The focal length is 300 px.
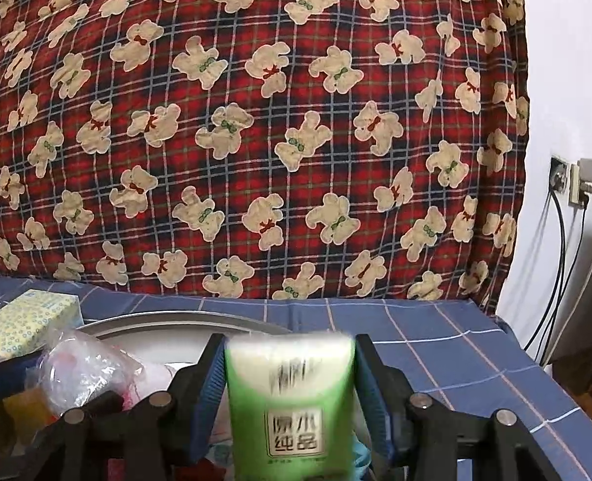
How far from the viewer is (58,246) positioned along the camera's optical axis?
372 millimetres

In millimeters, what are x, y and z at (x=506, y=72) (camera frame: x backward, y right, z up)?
(-344, 341, 281)

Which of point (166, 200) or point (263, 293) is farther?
point (263, 293)

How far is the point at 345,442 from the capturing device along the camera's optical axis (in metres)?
0.089

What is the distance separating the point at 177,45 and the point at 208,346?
15.22 inches

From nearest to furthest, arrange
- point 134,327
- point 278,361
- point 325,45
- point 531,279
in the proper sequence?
point 278,361 < point 134,327 < point 325,45 < point 531,279

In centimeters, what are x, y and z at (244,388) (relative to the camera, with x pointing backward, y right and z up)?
(-9.4, -1.8, -5.1)

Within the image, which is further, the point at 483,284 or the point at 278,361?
the point at 483,284

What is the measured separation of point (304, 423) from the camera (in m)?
0.091

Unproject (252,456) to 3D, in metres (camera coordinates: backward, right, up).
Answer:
(-0.086, -0.015, -0.076)

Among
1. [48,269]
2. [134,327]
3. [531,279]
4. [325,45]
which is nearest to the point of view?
[134,327]

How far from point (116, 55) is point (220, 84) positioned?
0.159m

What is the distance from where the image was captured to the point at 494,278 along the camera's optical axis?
442 mm

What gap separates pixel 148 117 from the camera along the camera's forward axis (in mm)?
342

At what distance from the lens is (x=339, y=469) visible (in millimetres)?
87

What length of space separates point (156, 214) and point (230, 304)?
16.5cm

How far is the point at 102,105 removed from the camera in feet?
1.051

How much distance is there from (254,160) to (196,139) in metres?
0.083

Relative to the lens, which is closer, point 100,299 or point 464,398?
point 464,398

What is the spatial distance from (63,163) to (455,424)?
49.5 cm

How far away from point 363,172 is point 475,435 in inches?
14.75

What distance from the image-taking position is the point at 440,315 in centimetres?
41.3

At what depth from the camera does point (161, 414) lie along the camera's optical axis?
0.066 metres
